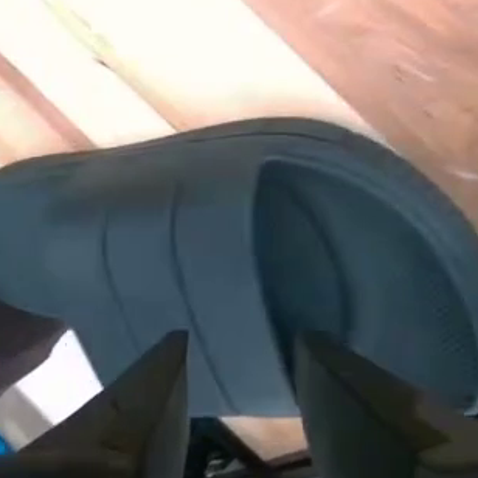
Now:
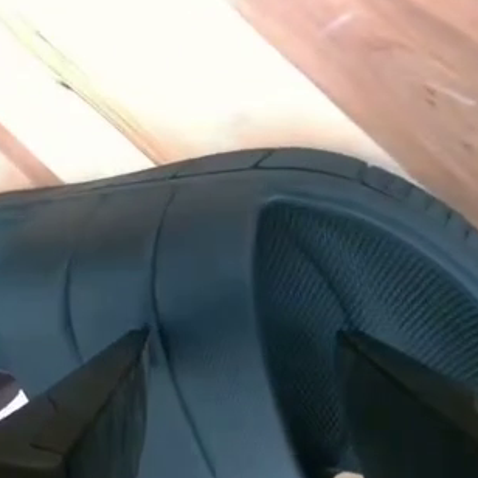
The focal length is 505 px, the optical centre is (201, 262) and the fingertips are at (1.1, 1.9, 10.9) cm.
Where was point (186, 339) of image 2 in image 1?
[200, 280]
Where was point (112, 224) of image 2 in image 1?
[140, 181]
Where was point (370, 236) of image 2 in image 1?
[351, 192]
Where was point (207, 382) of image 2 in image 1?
[216, 314]
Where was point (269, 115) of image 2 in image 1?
[268, 87]
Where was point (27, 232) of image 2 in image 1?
[67, 189]
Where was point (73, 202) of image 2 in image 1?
[106, 163]
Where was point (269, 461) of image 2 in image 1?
[261, 375]
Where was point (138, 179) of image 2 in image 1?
[161, 143]
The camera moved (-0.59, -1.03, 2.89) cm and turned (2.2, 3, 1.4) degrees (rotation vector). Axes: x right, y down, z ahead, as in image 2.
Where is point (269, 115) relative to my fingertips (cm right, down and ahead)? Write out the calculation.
Same point in image 1: (268, 87)
Lens distortion: small
With the camera's turn undone = (268, 87) rotated by (-2.2, -3, -1.4) degrees = (237, 108)
Disparity in x = 237 - 269 = -32 px
Pixels from centre = 237 - 201 = 36 px
Depth = (focal length * move right - pixels from centre * move ahead) / disparity = (505 * (-0.59) - 36 * 2.89) / (-32) = (-297.95 - 104.04) / (-32) = -401.99 / (-32) = 12.6 cm
Right of the camera = (x - centre x) * depth / focal length = (269 - 201) * 12.6 / 505 = 1.7 cm
Down from the camera = (y - centre y) * depth / focal length = (115 - 262) * 12.6 / 505 = -3.7 cm
Offset = (right, down, depth) - fingertips = (1.7, -3.7, 12.6) - (1.1, 1.9, 10.9) = (0.6, -5.6, 1.7) cm
Between the fingers? no
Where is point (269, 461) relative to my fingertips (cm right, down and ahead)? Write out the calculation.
Same point in image 1: (261, 375)
Lens distortion: small
With the camera's turn undone = (261, 375) rotated by (-2.2, -3, -1.4) degrees = (238, 394)
Disparity in y = 394 - 461 = -67 px
Pixels from centre = 394 - 262 = 132 px
Depth = (focal length * move down - pixels from centre * move ahead) / disparity = (505 * (-1.03) - 132 * 2.89) / (-67) = (-520.15 - 381.48) / (-67) = -901.63 / (-67) = 13.5 cm
Right of the camera = (x - centre x) * depth / focal length = (269 - 201) * 13.5 / 505 = 1.8 cm
Down from the camera = (y - centre y) * depth / focal length = (461 - 262) * 13.5 / 505 = 5.3 cm
Offset = (right, down, depth) - fingertips = (1.8, 5.3, 13.5) - (1.1, 1.9, 10.9) = (0.7, 3.4, 2.6) cm
Between the fingers? no
